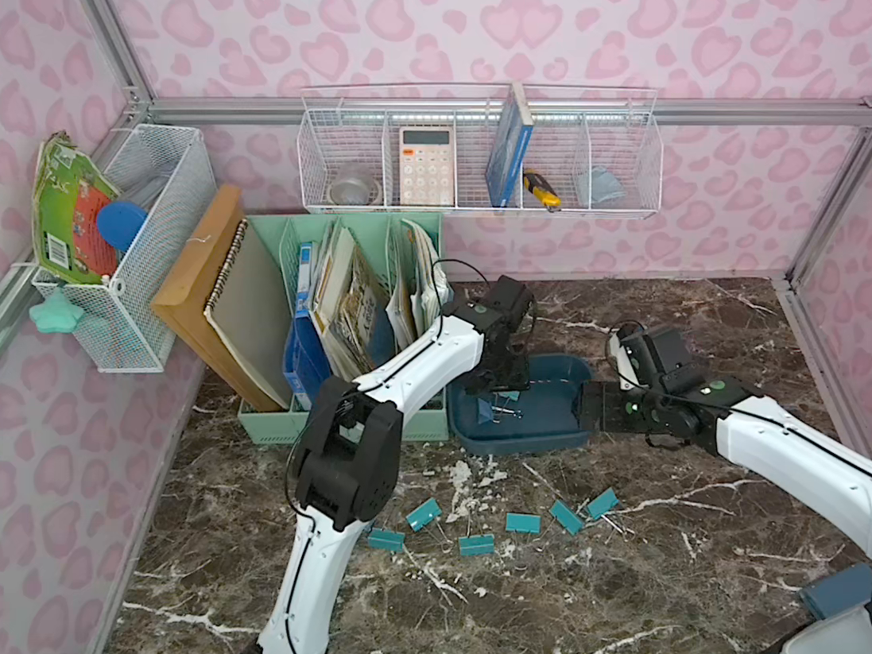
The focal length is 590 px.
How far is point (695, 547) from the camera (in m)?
0.877
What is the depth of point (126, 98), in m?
0.923
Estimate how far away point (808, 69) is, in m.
0.938
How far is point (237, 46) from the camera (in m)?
0.910
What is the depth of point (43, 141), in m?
0.703
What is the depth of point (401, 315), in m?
0.844
